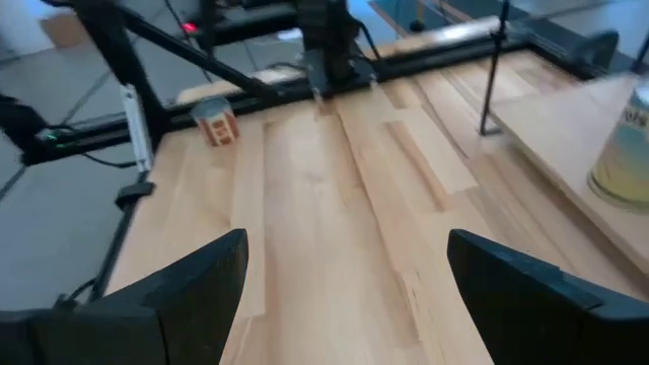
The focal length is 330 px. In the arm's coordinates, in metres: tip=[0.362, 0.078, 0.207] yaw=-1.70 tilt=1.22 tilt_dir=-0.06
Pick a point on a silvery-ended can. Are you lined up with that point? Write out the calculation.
Silvery-ended can: at (619, 180)
Spot straight below the gripper: below the image
Error right in the image ≈ 0.231 m
Error up in the image ≈ 0.150 m
Image right, in the arm's axes = (cos(yaw), sin(yaw)) = (cos(-1.70), sin(-1.70)) = (-0.129, -0.992)
Image up, in the arm's axes = (-sin(yaw), cos(yaw)) = (0.992, -0.129)
Move = error right * image right + error up * image up = 0.231 * (-0.129, -0.992) + 0.150 * (0.992, -0.129) = (0.119, -0.249) m
Target = tip + move = (0.362, 0.078) + (0.119, -0.249) = (0.481, -0.171) m
Distance to move = sqrt(0.119^2 + (-0.249)^2) = 0.276 m
Lined up (within 0.02 m)? 0.276 >= 0.02, so no
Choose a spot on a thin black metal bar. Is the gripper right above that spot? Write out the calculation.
Thin black metal bar: at (499, 35)
Spot straight below the gripper: below the image
Error right in the image ≈ 0.190 m
Error up in the image ≈ 0.338 m
Image right, in the arm's axes = (cos(yaw), sin(yaw)) = (cos(-1.70), sin(-1.70)) = (-0.129, -0.992)
Image up, in the arm's axes = (-sin(yaw), cos(yaw)) = (0.992, -0.129)
Move = error right * image right + error up * image up = 0.190 * (-0.129, -0.992) + 0.338 * (0.992, -0.129) = (0.311, -0.232) m
Target = tip + move = (0.362, 0.078) + (0.311, -0.232) = (0.673, -0.154) m
Distance to move = sqrt(0.311^2 + (-0.232)^2) = 0.388 m
Lined up (within 0.02 m)? 0.388 >= 0.02, so no
